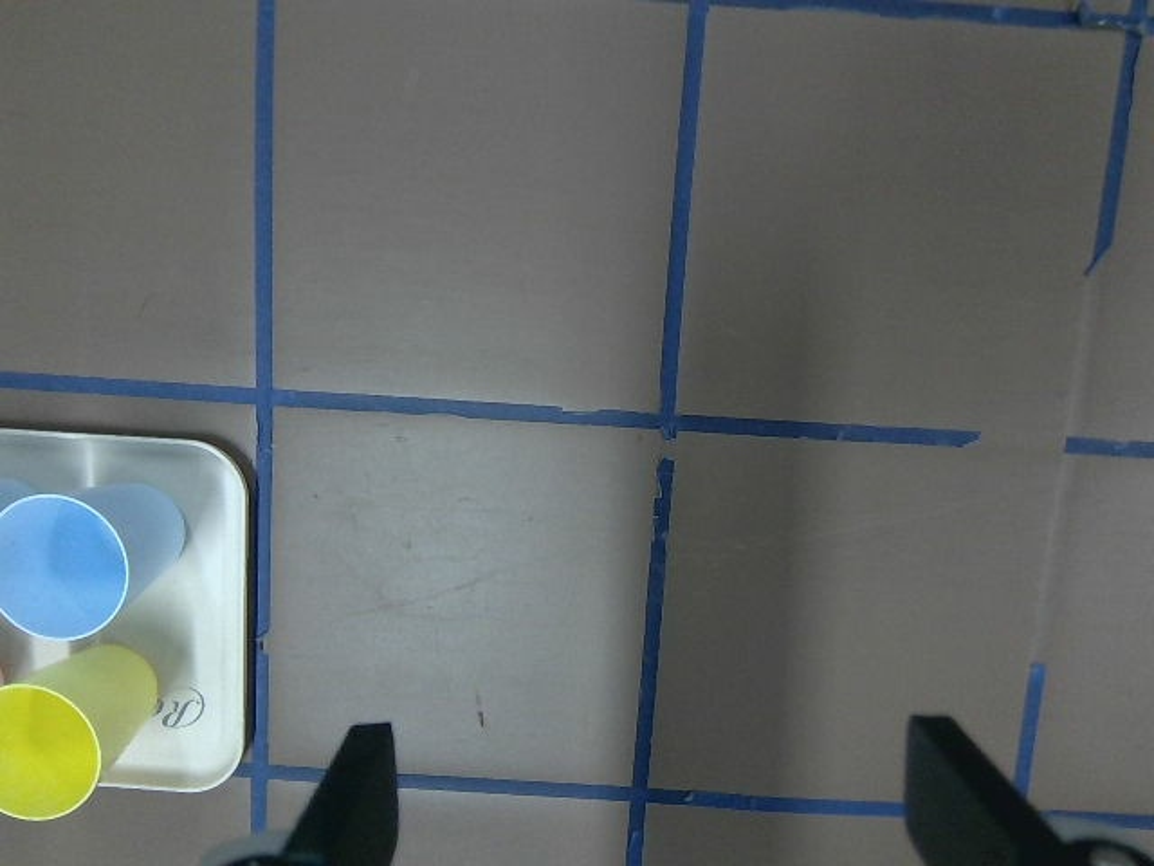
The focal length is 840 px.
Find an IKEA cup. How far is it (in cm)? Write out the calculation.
Location: (42, 762)
Edge pixels: (79, 652), (79, 803)
Apparent size = 803 - 652 = 151 px
Actual size ~ 8.3 cm
Depth = focal length * actual size / apparent size = 840 * 8.3 / 151 = 46.2 cm
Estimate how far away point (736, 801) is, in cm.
53.3
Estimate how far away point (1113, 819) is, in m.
0.537
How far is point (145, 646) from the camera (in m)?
0.512
